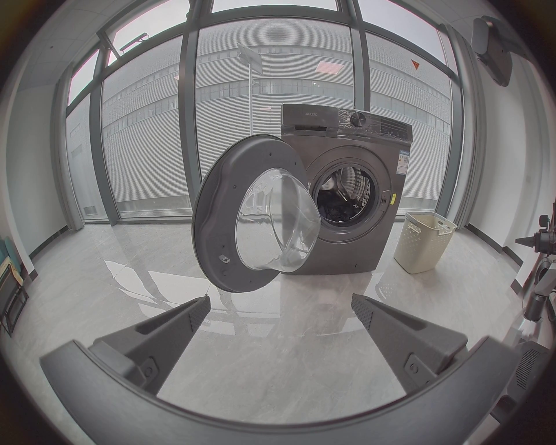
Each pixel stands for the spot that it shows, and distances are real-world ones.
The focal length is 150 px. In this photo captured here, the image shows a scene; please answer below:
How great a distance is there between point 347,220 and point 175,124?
1609mm

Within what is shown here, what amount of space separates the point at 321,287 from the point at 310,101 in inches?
54.78

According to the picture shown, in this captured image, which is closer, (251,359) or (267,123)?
(251,359)

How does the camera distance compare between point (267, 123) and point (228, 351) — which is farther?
point (267, 123)

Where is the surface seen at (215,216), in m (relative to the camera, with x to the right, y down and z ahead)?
(-0.114, -0.010, 0.262)

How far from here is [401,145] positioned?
49.4cm

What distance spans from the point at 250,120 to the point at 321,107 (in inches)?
34.38

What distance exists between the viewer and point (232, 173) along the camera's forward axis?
0.869 feet

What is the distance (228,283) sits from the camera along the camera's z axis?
327mm

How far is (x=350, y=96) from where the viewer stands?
100.4 centimetres

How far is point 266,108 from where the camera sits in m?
1.06

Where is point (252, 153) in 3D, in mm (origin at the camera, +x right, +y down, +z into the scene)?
(-53, -141, 293)

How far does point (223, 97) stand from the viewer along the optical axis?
1.00 meters

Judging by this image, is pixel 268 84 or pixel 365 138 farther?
pixel 268 84

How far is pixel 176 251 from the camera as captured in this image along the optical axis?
1013 mm

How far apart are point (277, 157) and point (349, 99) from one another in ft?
4.23

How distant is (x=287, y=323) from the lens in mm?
580
